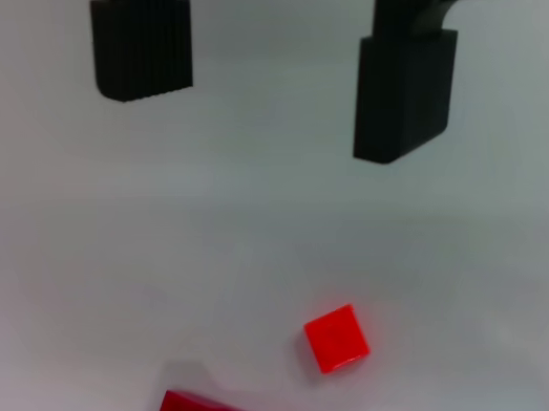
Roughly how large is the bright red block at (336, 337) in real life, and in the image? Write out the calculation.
Actual size ≈ 1.5 cm
Endpoints: (327, 314), (346, 363)
Apparent size = sqrt((346 - 327)^2 + (363 - 314)^2) = 53 px
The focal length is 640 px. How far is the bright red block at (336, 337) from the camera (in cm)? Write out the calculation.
Depth = focal length * actual size / apparent size = 640 * 1.5 / 53 = 18.1 cm
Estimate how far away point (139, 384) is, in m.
0.199
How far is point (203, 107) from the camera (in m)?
0.220
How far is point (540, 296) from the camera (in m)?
0.197
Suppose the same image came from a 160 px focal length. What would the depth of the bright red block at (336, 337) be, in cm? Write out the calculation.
Depth = focal length * actual size / apparent size = 160 * 1.5 / 53 = 4.5 cm
